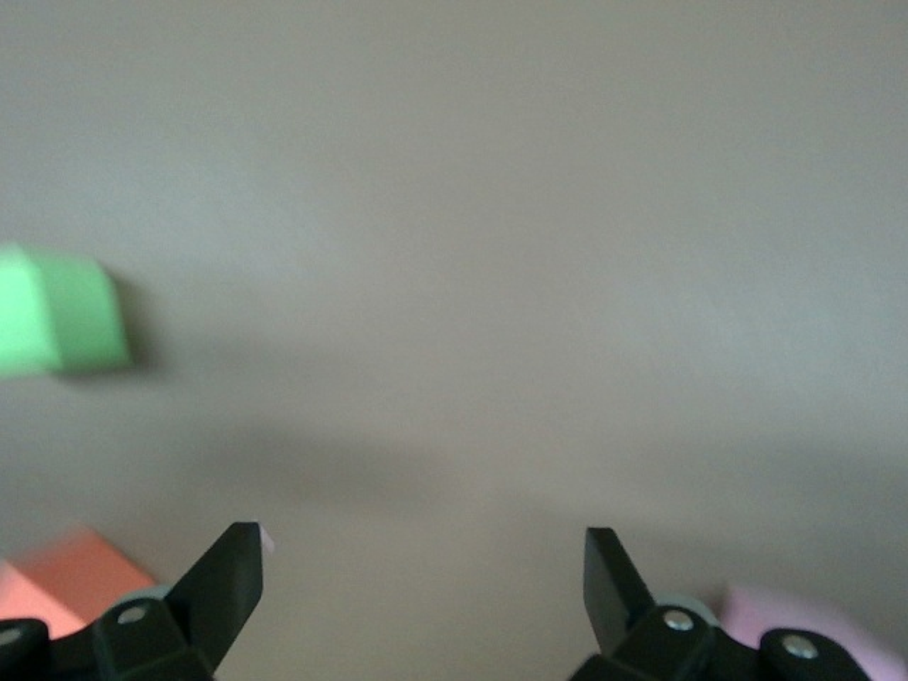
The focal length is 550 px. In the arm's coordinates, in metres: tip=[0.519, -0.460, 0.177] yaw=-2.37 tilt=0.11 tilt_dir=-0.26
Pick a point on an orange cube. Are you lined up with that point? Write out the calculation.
Orange cube: pixel (71, 575)
Going straight down, the gripper lands at: (459, 445)
Error right in the image ≈ -0.234 m
Error up in the image ≈ -0.071 m
Image right, in the arm's axes = (cos(yaw), sin(yaw)) = (cos(-2.37), sin(-2.37)) = (-0.717, -0.697)
Image up, in the arm's axes = (-sin(yaw), cos(yaw)) = (0.697, -0.717)
Move = error right · image right + error up · image up = -0.234 · (-0.717, -0.697) + (-0.071) · (0.697, -0.717) = (0.118, 0.214) m
Target = tip + move = (0.519, -0.460) + (0.118, 0.214) = (0.637, -0.246) m
Length of the move = √(0.118² + 0.214²) = 0.244 m
Lined up (within 0.02 m)? 0.244 ≥ 0.02, so no
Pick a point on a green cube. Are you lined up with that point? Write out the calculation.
Green cube: pixel (57, 311)
Going straight down, the gripper lands at: (459, 445)
Error right in the image ≈ -0.222 m
Error up in the image ≈ 0.086 m
Image right, in the arm's axes = (cos(yaw), sin(yaw)) = (cos(-2.37), sin(-2.37)) = (-0.717, -0.697)
Image up, in the arm's axes = (-sin(yaw), cos(yaw)) = (0.697, -0.717)
Move = error right · image right + error up · image up = -0.222 · (-0.717, -0.697) + 0.086 · (0.697, -0.717) = (0.219, 0.093) m
Target = tip + move = (0.519, -0.460) + (0.219, 0.093) = (0.738, -0.367) m
Length of the move = √(0.219² + 0.093²) = 0.238 m
Lined up (within 0.02 m)? 0.238 ≥ 0.02, so no
